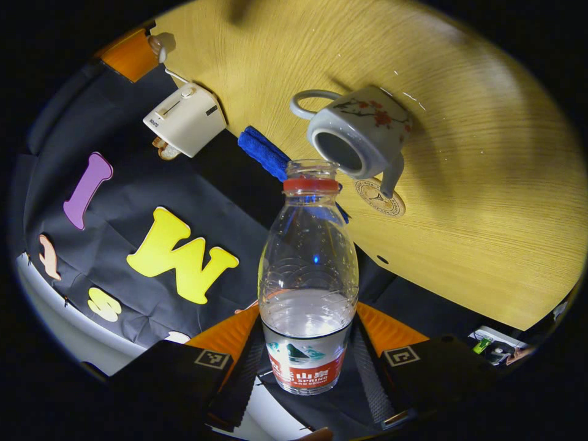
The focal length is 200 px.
[request] What's the distance from my viewpoint to the surface at (294,206)?
[reply] 4.0 inches
[request] Give me the range from the camera to the surface at (216,334).
[reply] 3.6 inches
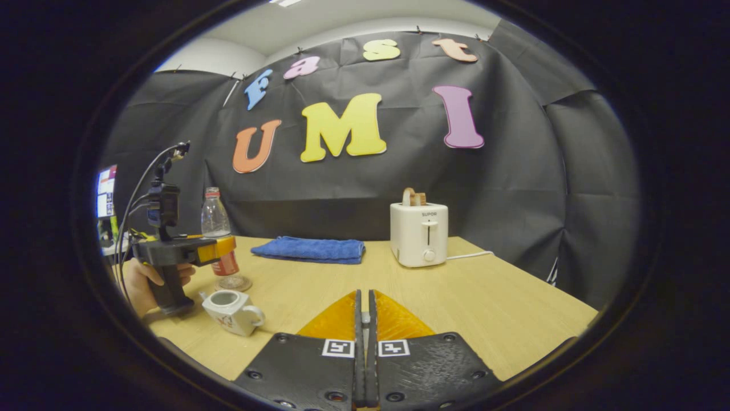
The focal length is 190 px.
[request] What's the distance from my viewpoint to the surface at (474,294)?
[reply] 10.9 inches
[request] Give me the range from the camera to the surface at (300,163).
[reply] 29.3 inches
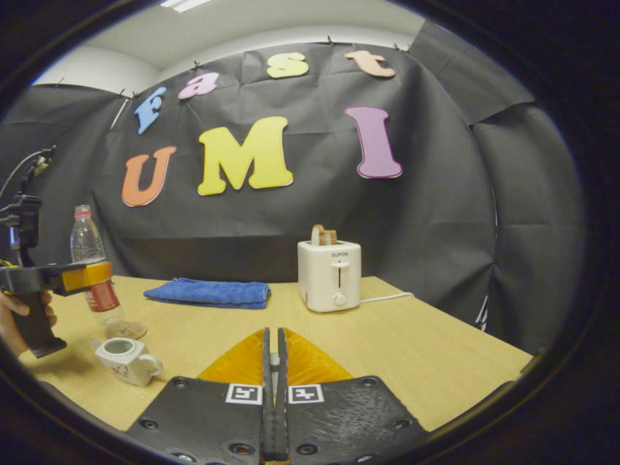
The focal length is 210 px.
[request] What's the distance from my viewpoint to the surface at (314,128)?
[reply] 27.0 inches
[request] Give me the range from the camera to the surface at (99,296).
[reply] 7.4 inches
